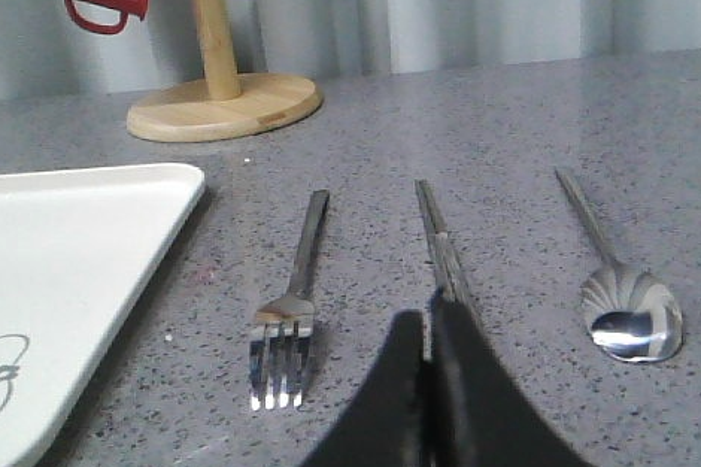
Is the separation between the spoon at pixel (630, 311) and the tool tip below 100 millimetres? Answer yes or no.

no

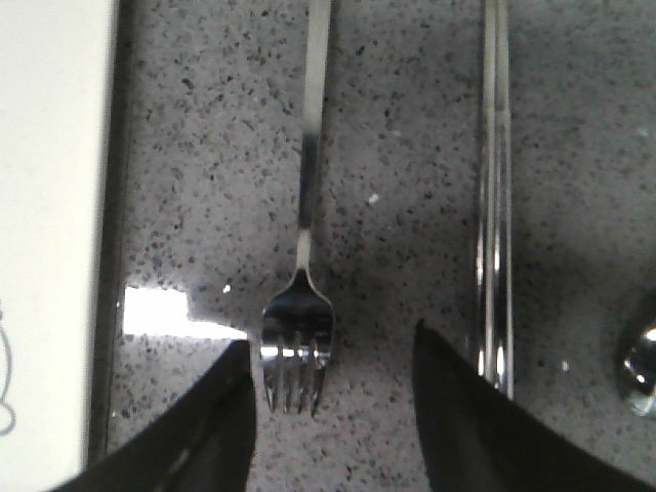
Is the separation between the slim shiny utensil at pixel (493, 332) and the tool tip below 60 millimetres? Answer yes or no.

no

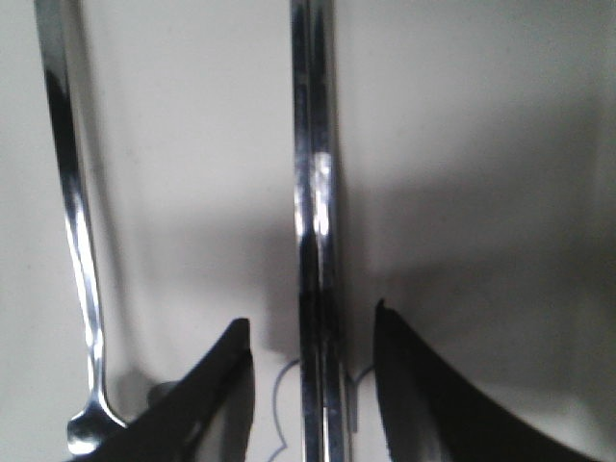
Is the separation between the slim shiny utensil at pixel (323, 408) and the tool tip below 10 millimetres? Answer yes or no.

no

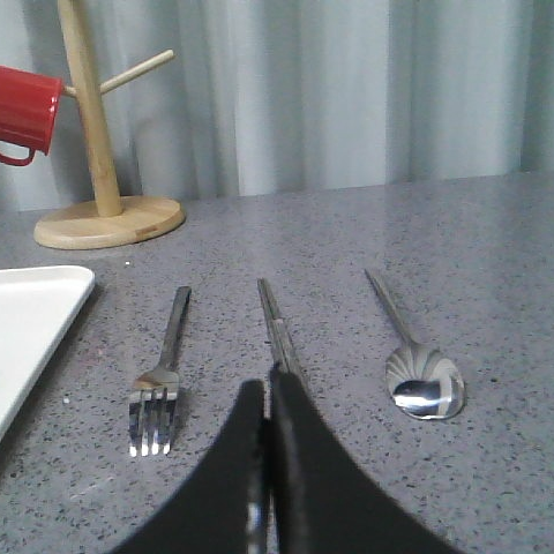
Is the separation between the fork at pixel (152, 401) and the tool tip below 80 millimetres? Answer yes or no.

no

